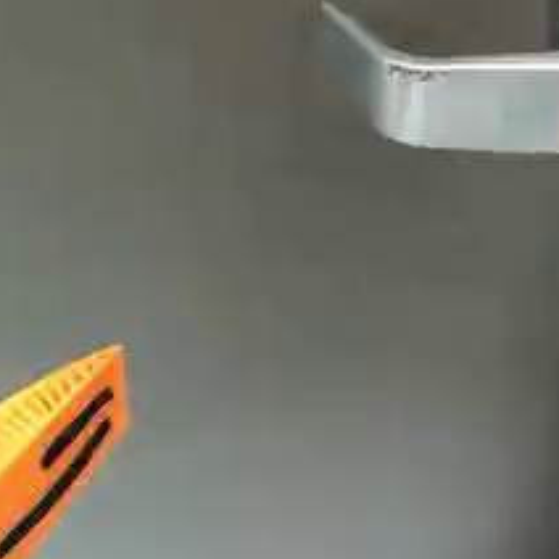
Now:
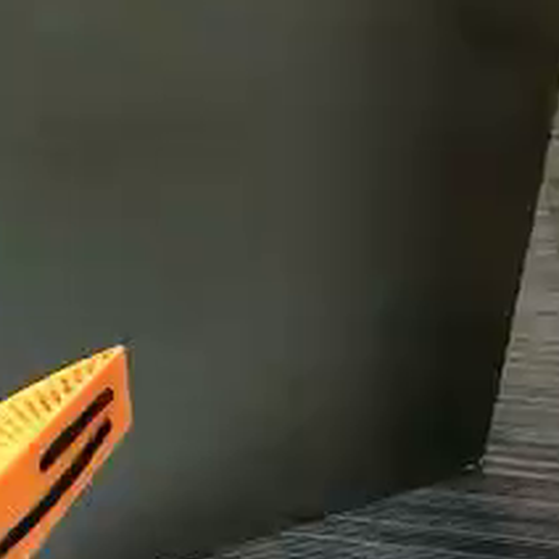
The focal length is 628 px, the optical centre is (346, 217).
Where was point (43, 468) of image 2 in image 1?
on the gripper
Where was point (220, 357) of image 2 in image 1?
hidden
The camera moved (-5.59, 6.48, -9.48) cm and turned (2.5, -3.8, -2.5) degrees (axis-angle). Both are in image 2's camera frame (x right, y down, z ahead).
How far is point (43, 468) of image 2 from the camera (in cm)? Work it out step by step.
Same point in image 1: it moves with the camera, so can't triangulate
Depth ≈ 14.4 cm
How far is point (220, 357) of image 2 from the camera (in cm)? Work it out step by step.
Same point in image 1: hidden, so can't triangulate
Depth ≈ 75.6 cm
